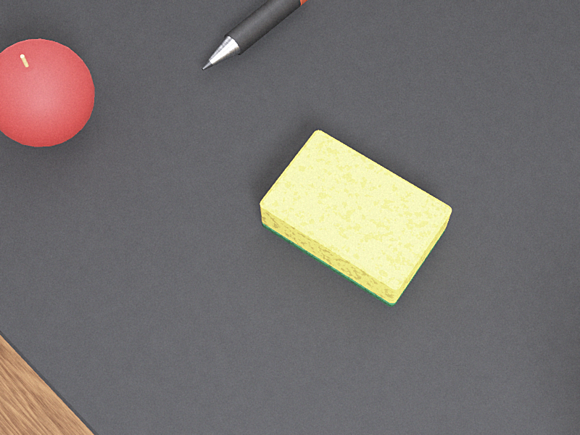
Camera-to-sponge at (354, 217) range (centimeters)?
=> 57.1 centimetres.
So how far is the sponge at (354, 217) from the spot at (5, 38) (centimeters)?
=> 29.4 centimetres.
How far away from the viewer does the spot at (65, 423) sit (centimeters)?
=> 146.8 centimetres.
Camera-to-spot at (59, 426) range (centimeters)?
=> 146.6 centimetres.
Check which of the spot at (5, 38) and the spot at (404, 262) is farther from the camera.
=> The spot at (5, 38).
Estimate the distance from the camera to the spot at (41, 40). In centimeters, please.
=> 60.1 centimetres.
